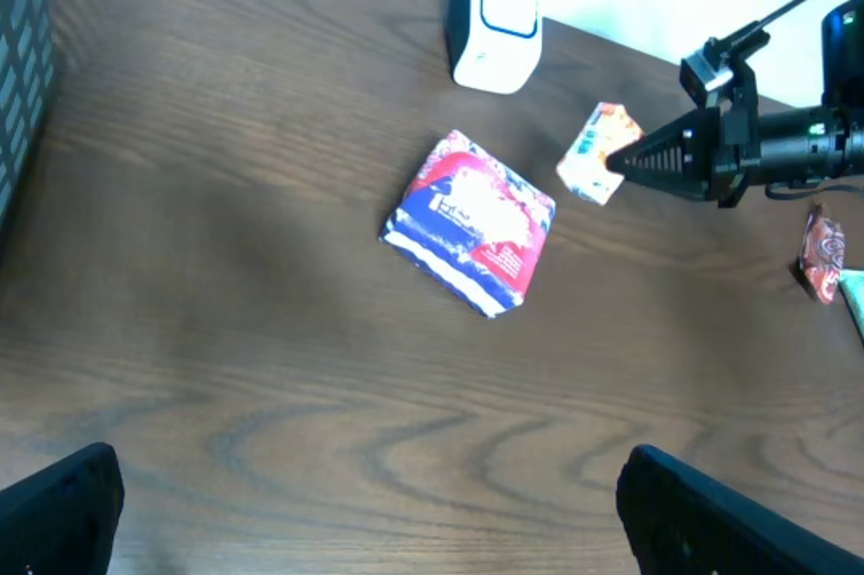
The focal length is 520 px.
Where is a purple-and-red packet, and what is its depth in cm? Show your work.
Pixel: (470, 218)
Endpoints: (413, 180), (534, 268)
Size in the image = sqrt((534 - 413)^2 + (268 - 180)^2) = 150 px
True size: about 13.7 cm
Depth = focal length * true size / size in the image = 520 * 13.7 / 150 = 47.5 cm
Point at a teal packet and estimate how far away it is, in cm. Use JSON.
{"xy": [851, 281], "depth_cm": 72.8}
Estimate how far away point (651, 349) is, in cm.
55.3
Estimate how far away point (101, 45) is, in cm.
44.2
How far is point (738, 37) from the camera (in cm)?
40.9
